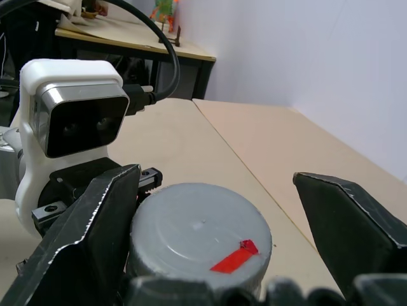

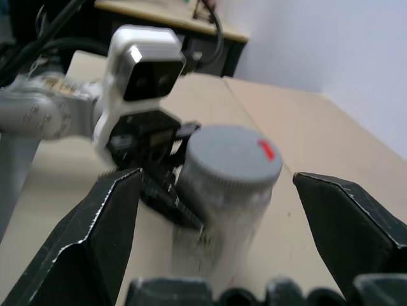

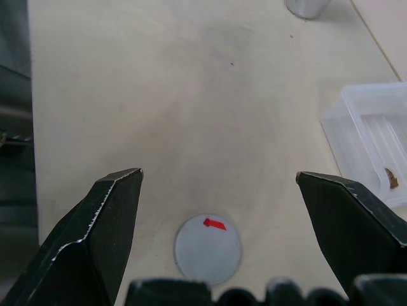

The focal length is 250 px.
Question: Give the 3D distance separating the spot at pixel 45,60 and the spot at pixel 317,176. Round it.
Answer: Close to 25 cm.

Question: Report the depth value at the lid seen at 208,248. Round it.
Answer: It's 19 cm away.

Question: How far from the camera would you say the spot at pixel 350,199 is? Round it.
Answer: Looks like 7 cm.

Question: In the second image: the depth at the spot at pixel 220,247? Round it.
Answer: Around 15 cm.

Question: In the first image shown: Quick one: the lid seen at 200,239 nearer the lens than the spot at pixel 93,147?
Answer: yep

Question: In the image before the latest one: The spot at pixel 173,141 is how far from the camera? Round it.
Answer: Depth: 20 cm.

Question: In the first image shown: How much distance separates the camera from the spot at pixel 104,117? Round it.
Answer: The spot at pixel 104,117 sits about 13 cm away.

